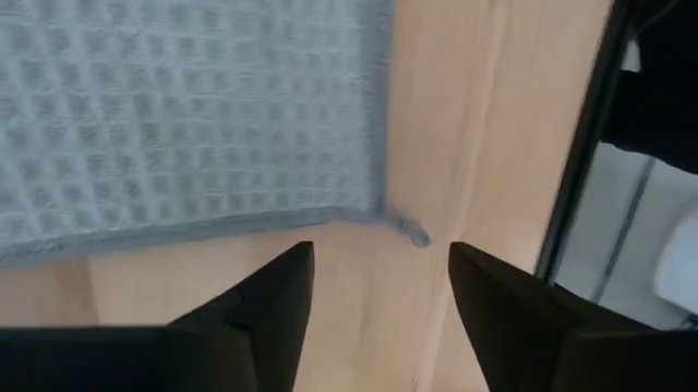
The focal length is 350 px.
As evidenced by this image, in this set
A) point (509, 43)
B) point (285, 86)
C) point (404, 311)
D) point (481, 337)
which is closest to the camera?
point (481, 337)

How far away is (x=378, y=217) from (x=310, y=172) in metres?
0.035

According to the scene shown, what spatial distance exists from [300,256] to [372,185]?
0.050 m

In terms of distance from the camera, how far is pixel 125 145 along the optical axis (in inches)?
3.82

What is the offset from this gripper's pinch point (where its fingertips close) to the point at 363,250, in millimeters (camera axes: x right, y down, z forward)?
(-5, 2, 33)

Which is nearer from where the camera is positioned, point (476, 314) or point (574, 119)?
point (476, 314)

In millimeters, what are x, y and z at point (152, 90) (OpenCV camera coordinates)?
(-54, -30, 95)

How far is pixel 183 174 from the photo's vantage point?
0.106 m

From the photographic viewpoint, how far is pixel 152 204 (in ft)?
0.344

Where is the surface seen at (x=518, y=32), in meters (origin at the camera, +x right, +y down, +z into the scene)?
(0.065, -0.066, 0.137)

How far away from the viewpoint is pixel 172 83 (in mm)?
97

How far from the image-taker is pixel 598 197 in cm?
19.9

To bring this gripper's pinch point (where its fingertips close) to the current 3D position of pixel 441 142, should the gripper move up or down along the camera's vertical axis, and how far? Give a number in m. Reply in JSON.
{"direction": "up", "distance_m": 0.042}

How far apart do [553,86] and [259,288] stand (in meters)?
0.152

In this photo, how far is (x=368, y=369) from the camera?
6.59 inches

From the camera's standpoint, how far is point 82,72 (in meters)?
0.088

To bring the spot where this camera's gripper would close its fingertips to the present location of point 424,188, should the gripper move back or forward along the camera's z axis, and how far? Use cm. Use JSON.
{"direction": "forward", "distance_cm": 3.5}

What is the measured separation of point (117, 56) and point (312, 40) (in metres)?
0.053

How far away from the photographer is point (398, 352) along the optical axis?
172 mm

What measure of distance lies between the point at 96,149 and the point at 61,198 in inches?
0.65

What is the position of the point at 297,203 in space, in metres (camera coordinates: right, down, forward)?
(-0.019, 0.001, 0.124)

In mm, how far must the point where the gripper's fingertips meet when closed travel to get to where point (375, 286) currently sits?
46

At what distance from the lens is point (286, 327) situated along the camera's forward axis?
0.077 metres

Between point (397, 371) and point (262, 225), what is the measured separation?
0.110 metres

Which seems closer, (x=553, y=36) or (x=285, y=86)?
(x=285, y=86)

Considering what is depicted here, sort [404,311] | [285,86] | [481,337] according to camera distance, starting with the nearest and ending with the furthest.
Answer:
[481,337], [285,86], [404,311]
